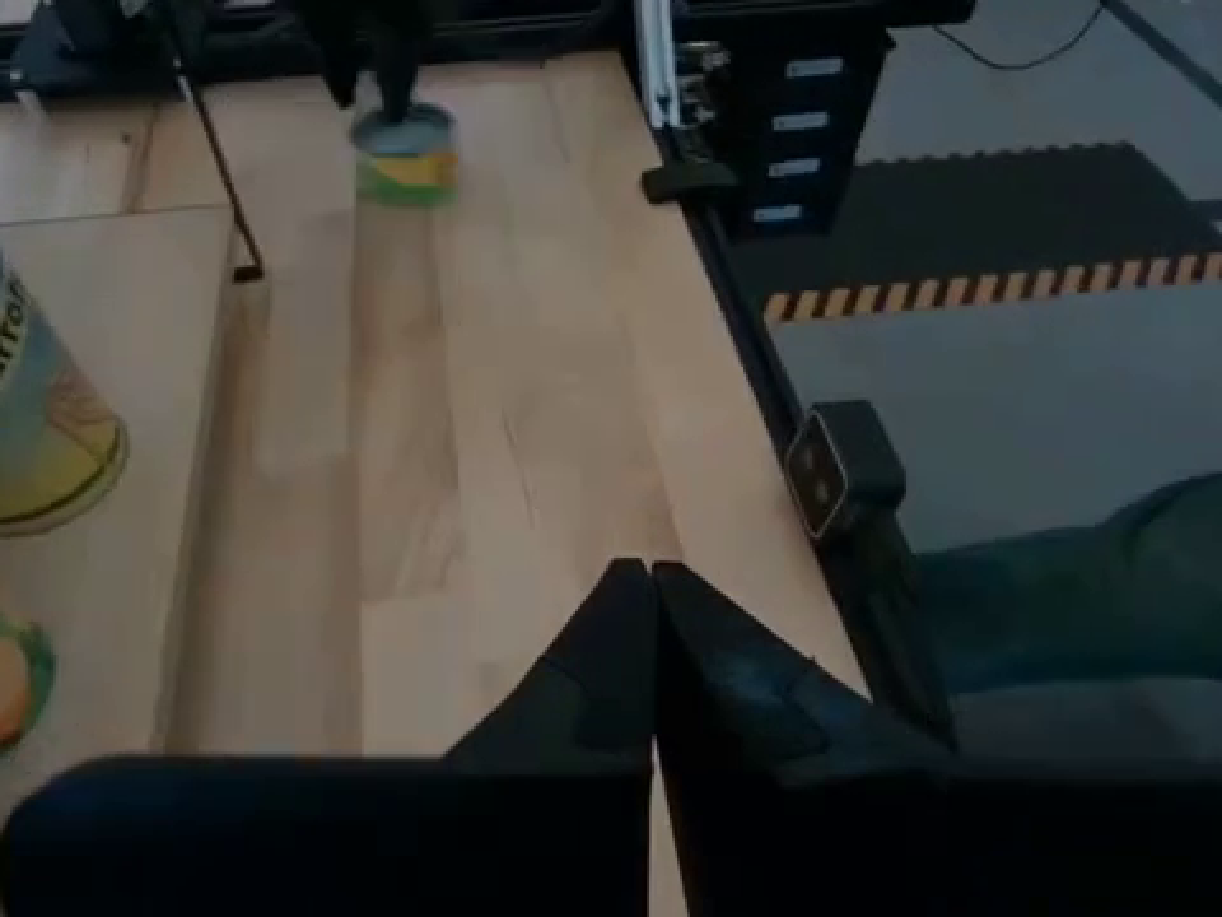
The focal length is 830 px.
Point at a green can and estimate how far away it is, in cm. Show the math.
Pixel: (403, 151)
Edges: (357, 155), (454, 155)
Apparent span = 454 − 357 = 97 px
Real span ≈ 5.8 cm
Depth = focal length × real span ÷ apparent span = 830 × 5.8 ÷ 97 = 49.6 cm
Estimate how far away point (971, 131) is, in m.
2.31
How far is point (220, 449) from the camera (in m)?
0.40
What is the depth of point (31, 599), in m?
0.30
